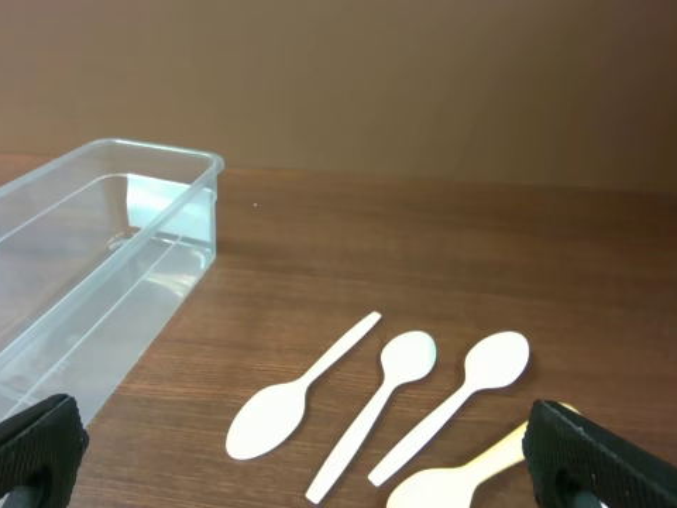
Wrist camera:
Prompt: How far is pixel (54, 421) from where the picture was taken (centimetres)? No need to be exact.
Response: Close to 8 centimetres.

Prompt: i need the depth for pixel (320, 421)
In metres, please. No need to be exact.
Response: Close to 0.30 metres.

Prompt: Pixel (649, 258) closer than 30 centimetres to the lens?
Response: no

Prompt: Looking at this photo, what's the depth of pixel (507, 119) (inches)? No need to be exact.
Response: Roughly 24 inches from the viewpoint.

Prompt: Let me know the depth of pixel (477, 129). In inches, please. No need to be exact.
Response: Roughly 24 inches.

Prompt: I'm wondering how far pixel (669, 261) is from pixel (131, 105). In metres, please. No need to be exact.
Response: roughly 0.66 metres

